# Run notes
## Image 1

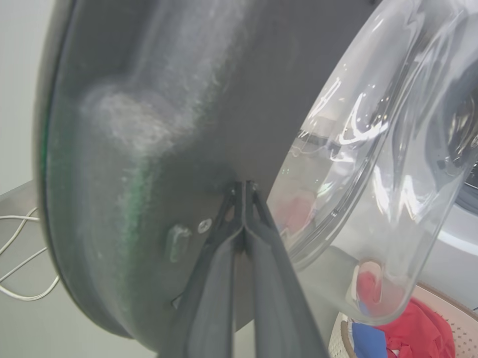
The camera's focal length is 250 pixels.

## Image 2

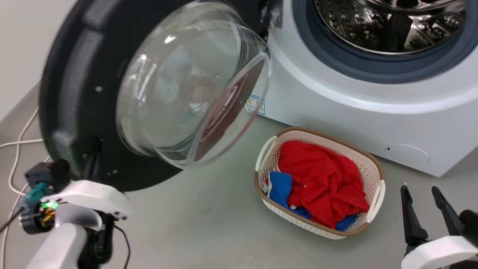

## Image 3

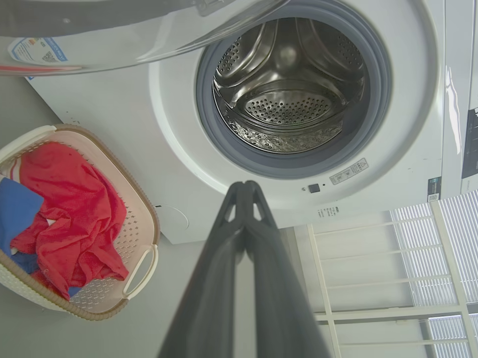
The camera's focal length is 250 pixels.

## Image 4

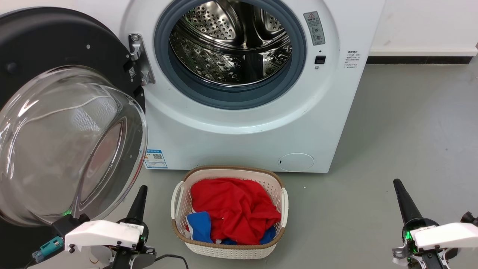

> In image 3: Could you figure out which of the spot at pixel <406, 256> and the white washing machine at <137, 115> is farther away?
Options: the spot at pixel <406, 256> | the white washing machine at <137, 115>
the spot at pixel <406, 256>
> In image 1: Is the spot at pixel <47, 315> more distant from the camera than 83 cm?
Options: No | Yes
No
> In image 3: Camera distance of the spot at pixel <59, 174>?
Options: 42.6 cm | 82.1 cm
42.6 cm
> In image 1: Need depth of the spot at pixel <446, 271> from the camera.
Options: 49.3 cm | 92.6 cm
49.3 cm
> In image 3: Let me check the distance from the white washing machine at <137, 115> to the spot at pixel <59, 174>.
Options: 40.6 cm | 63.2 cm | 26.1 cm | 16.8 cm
16.8 cm
